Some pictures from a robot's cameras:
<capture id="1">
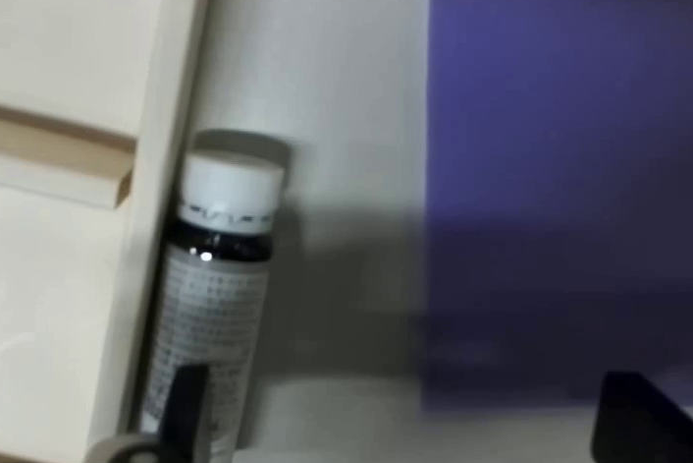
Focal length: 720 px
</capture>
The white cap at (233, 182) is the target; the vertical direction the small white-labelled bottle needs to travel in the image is up.
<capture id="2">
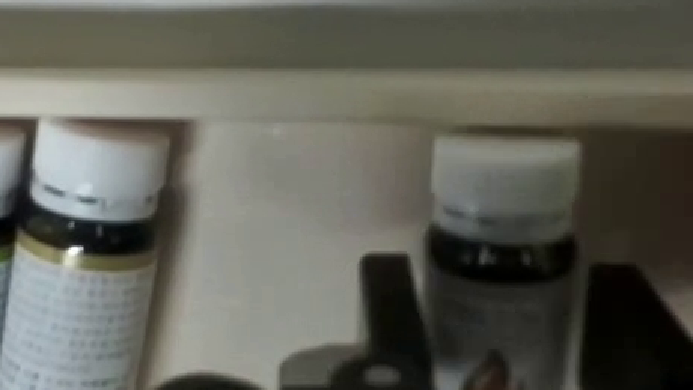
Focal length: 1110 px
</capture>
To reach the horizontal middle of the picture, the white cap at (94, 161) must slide right.
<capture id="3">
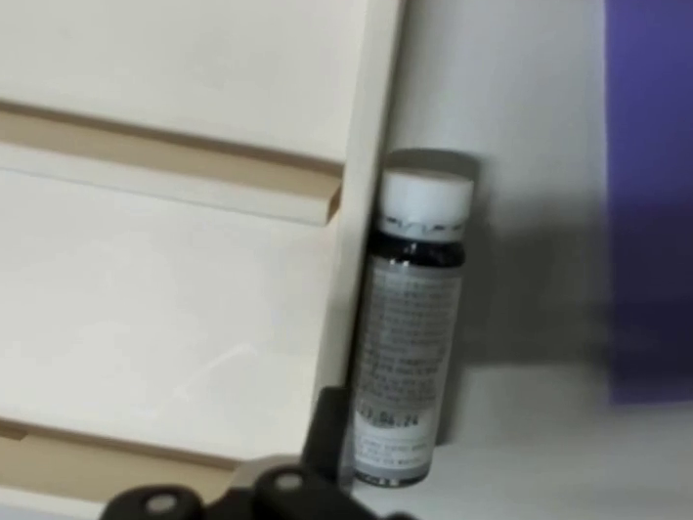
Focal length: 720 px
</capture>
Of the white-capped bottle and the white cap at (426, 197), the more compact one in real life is the white cap.
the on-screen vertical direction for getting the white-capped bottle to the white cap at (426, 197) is up
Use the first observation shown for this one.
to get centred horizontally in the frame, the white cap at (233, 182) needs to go right.
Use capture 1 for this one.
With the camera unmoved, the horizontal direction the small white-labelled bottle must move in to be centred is right.
